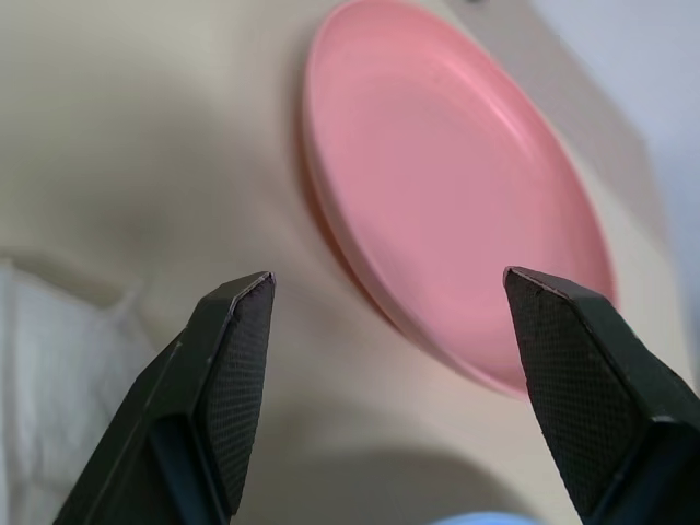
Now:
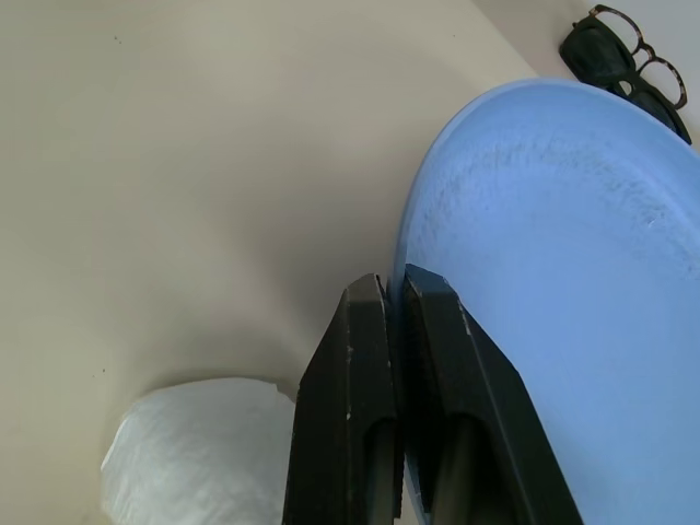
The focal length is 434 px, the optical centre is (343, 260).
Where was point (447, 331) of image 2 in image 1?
on the gripper
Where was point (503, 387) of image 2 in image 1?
on the gripper
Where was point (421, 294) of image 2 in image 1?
on the gripper
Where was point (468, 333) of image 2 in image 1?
on the gripper
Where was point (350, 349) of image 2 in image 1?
on the gripper
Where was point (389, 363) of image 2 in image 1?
on the gripper
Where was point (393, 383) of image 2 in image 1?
on the gripper
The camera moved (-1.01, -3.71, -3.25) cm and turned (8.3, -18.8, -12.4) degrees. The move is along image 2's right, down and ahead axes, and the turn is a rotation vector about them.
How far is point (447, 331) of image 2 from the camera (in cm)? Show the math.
In image 1: it moves with the camera, so can't triangulate
Depth by eye ≈ 7.0 cm
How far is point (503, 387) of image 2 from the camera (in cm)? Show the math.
In image 1: it moves with the camera, so can't triangulate
Depth by eye ≈ 6.4 cm
